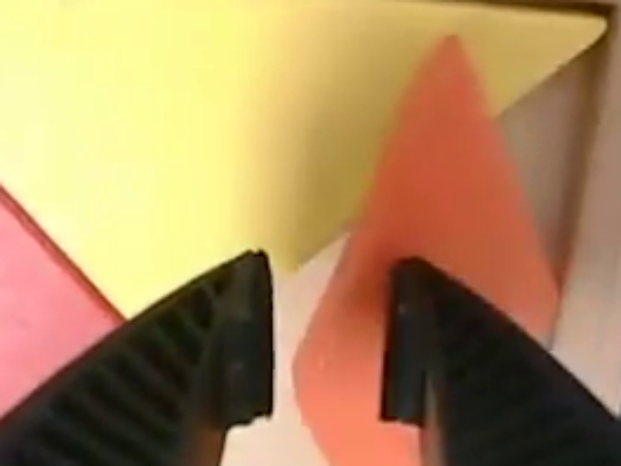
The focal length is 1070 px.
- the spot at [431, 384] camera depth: 0.108m
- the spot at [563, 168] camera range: 0.134m
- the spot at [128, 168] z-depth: 0.133m
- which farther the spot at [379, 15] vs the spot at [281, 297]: the spot at [281, 297]
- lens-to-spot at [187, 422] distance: 0.103m
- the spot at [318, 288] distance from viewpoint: 0.145m
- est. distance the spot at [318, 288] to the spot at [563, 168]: 0.036m
